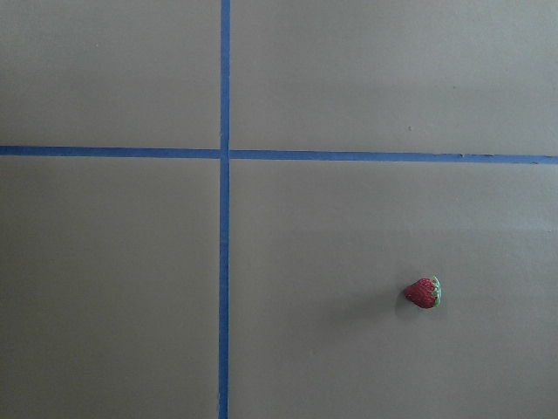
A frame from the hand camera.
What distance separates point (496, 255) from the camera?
45.6cm
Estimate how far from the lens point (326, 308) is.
43.6cm
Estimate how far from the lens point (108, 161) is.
42.4cm
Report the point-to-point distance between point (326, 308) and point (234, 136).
21.0cm
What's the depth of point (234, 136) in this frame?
43.7cm
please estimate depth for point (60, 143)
42.1cm
